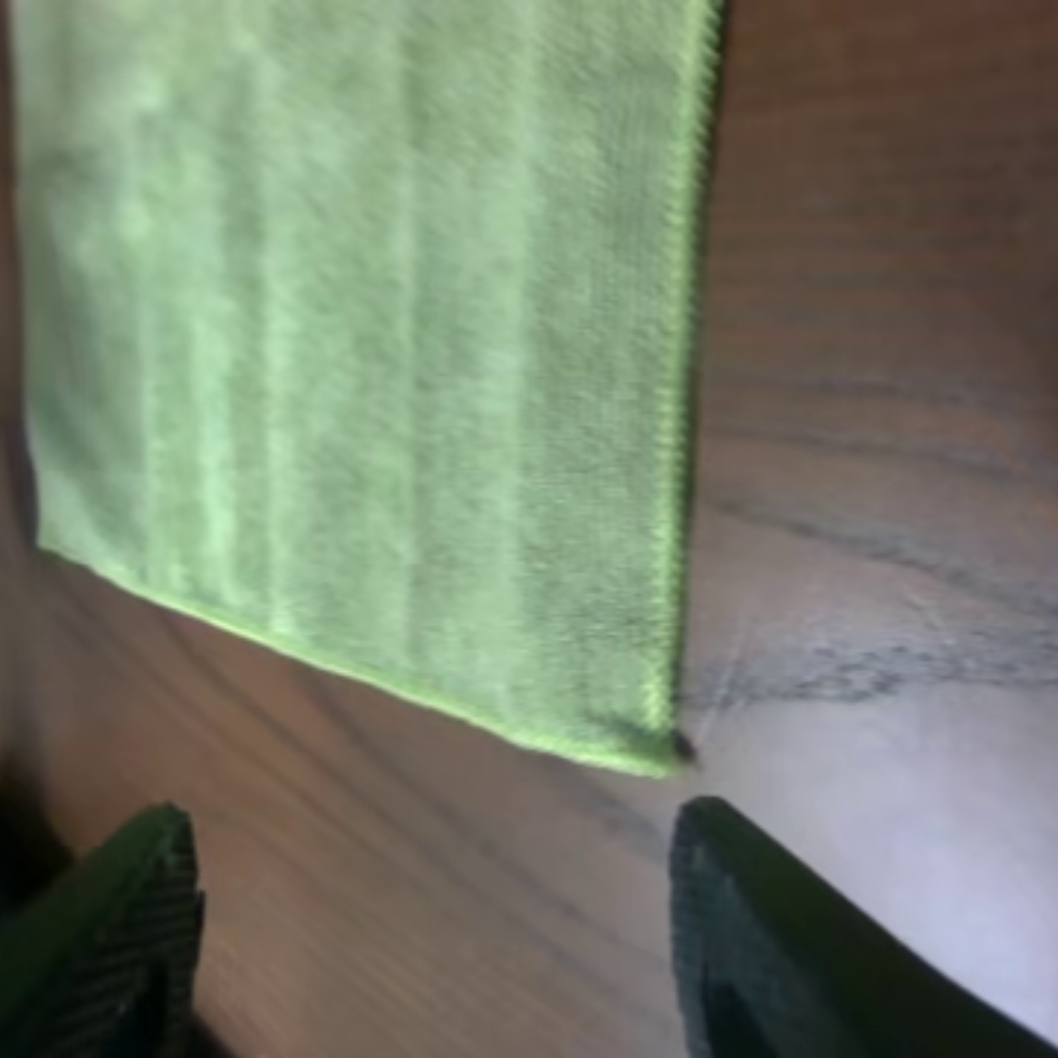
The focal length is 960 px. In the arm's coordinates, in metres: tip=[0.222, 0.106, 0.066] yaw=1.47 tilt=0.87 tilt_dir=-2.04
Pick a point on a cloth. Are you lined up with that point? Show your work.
Cloth: pixel (360, 195)
Where the gripper would land if lowered vertically: (804, 699)
Gap right in the image ≈ -0.110 m
Gap up in the image ≈ 0.090 m
Image right, in the arm's axes = (cos(yaw), sin(yaw)) = (cos(1.47), sin(1.47)) = (0.101, 0.995)
Image up, in the arm's axes = (-sin(yaw), cos(yaw)) = (-0.995, 0.101)
Move = gap right × image right + gap up × image up = -0.110 × (0.101, 0.995) + 0.090 × (-0.995, 0.101) = (-0.101, -0.100) m
Goal = tip + move = (0.222, 0.106) + (-0.101, -0.100) = (0.121, 0.006) m
Length of the move = √((-0.101)² + (-0.100)²) = 0.142 m
Lined up (within 0.02 m)? 0.142 ≥ 0.02, so no
